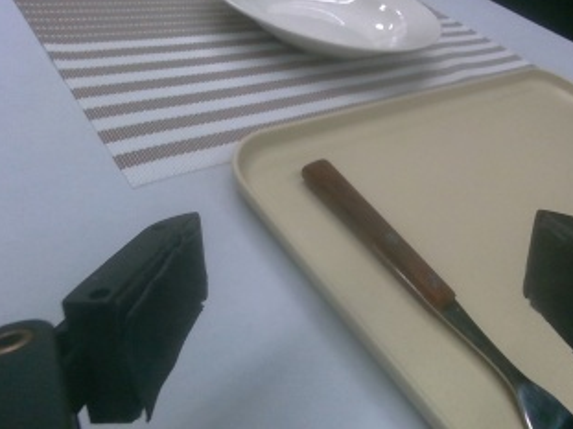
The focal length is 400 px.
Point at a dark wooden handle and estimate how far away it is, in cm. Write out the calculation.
Position in the image: (330, 185)
Edges: (307, 163), (447, 303)
Apparent span = sqrt((447 - 307)^2 + (303 - 163)^2) = 198 px
Physical span ≈ 10.0 cm
Depth = focal length * physical span / apparent span = 400 * 10.0 / 198 = 20.2 cm
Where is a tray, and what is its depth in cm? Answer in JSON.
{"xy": [465, 155], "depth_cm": 27.7}
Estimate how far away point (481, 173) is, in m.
0.266
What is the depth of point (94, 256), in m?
0.163
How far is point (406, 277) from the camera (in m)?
0.183
